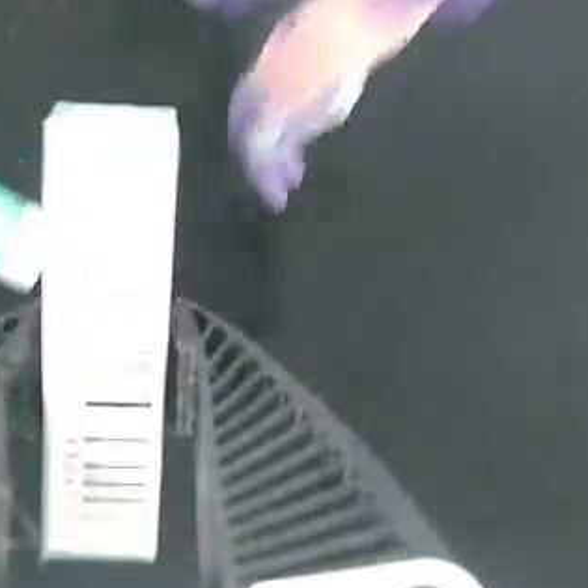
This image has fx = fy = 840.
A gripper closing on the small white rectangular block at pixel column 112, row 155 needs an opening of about 17 millimetres.
